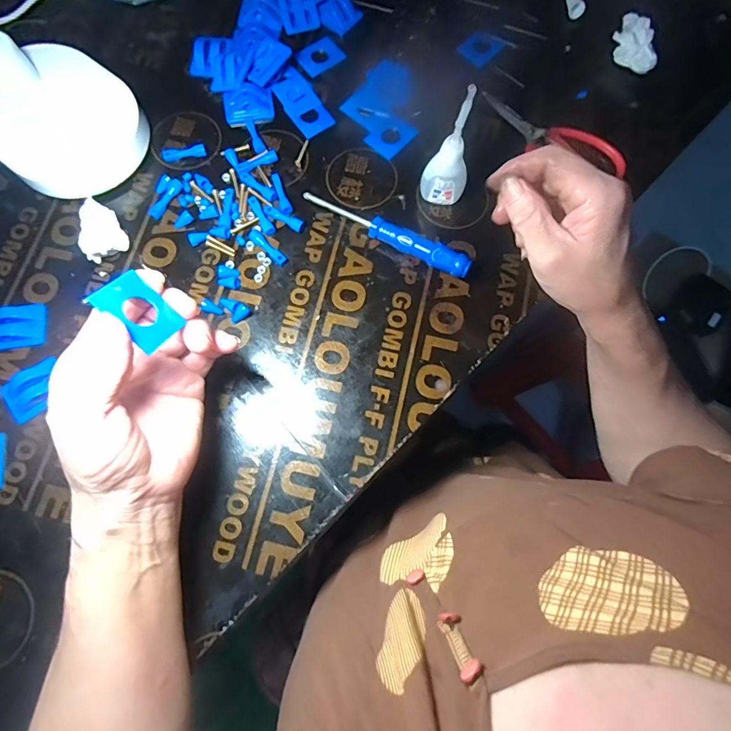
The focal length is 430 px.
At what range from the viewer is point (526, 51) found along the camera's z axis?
0.407 m

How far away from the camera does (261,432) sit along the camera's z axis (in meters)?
0.321

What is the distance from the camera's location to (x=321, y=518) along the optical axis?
30.5 cm

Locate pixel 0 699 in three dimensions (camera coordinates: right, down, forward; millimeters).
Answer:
(-236, 216, 275)

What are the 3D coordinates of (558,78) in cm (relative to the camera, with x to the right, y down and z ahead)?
(18.4, -27.3, 40.6)

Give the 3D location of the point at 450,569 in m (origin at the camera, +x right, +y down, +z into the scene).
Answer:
(0.051, 0.122, 0.255)

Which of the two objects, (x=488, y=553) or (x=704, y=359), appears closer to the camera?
(x=488, y=553)

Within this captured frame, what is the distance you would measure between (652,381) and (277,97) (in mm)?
398

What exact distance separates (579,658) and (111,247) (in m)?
0.405

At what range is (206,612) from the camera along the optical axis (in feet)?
0.941

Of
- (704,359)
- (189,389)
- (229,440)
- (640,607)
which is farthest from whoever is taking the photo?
(704,359)

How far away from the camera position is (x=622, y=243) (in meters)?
0.253

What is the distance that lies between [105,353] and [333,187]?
9.20 inches

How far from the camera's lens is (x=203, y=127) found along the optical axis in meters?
0.393

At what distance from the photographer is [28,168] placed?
13.93 inches

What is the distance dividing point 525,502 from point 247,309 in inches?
9.80

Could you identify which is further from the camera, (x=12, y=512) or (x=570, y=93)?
(x=570, y=93)

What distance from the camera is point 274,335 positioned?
0.341 meters

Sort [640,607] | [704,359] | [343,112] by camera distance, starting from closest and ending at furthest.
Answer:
[640,607], [343,112], [704,359]

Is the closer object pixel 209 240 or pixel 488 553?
pixel 488 553

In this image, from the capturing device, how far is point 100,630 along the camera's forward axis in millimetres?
229

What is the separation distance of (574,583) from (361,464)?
0.503 feet

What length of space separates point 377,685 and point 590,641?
0.350 feet
